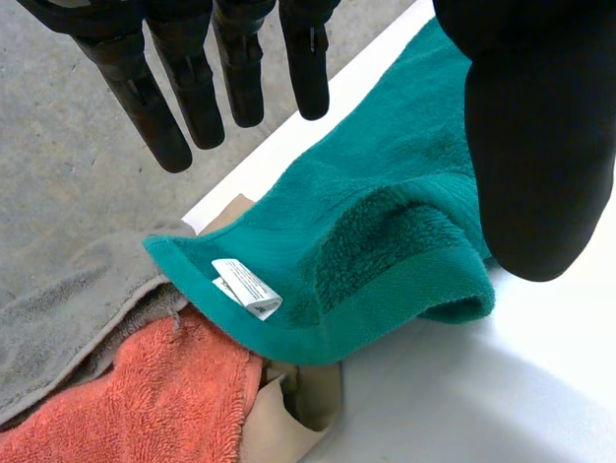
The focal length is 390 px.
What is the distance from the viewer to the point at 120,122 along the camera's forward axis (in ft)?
1.689

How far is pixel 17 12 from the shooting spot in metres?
0.440

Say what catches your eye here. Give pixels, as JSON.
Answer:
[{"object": "white label", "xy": [246, 288]}]

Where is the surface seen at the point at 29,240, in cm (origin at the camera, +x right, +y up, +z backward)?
(-36.3, -1.2, -50.1)

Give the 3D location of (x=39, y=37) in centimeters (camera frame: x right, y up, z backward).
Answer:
(-31.4, 22.7, -45.4)

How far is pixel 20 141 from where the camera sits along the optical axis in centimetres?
46.9

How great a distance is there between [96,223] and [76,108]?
151mm

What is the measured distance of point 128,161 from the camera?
0.532 metres

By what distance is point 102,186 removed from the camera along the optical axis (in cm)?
52.6

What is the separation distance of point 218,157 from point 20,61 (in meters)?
0.255

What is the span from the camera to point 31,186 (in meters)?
0.487

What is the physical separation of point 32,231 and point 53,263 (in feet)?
0.161

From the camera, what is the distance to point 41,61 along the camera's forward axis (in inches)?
18.12

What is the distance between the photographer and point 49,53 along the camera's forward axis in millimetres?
461
